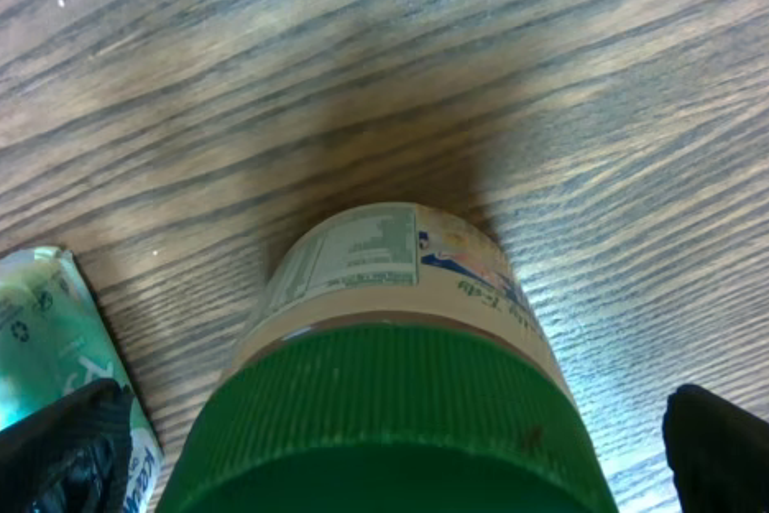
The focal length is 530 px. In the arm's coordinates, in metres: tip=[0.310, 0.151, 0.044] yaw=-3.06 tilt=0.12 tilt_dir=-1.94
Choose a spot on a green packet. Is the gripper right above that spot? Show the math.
Green packet: at (0, 342)
Where the gripper would land: (401, 285)
Gap right in the picture ≈ -0.079 m
Gap up in the picture ≈ 0.007 m (measured parallel to the ground, though from here the point appears below the landing spot)
Picture right, in the arm's axes = (cos(yaw), sin(yaw)) = (cos(-3.06), sin(-3.06)) = (-0.997, -0.082)
Picture up, in the arm's axes = (-sin(yaw), cos(yaw)) = (0.082, -0.997)
Move = gap right * picture right + gap up * picture up = -0.079 * (-0.997, -0.082) + 0.007 * (0.082, -0.997) = (0.079, -0.001) m
New position = tip + move = (0.310, 0.151) + (0.079, -0.001) = (0.389, 0.150) m
Distance to move = sqrt(0.079^2 + (-0.001)^2) = 0.079 m
Lined up (within 0.02 m)? 0.079 >= 0.02, so no
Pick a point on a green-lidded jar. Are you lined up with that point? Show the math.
Green-lidded jar: at (391, 406)
Where the gripper would land: (401, 285)
Gap right in the picture ≈ -0.004 m
Gap up in the picture ≈ 0.023 m (measured parallel to the ground, though from here the point appears below the landing spot)
Picture right, in the arm's axes = (cos(yaw), sin(yaw)) = (cos(-3.06), sin(-3.06)) = (-0.997, -0.082)
Picture up, in the arm's axes = (-sin(yaw), cos(yaw)) = (0.082, -0.997)
Move = gap right * picture right + gap up * picture up = -0.004 * (-0.997, -0.082) + 0.023 * (0.082, -0.997) = (0.006, -0.023) m
New position = tip + move = (0.310, 0.151) + (0.006, -0.023) = (0.316, 0.128) m
Distance to move = sqrt(0.006^2 + (-0.023)^2) = 0.024 m
Lined up (within 0.02 m)? 0.024 >= 0.02, so no
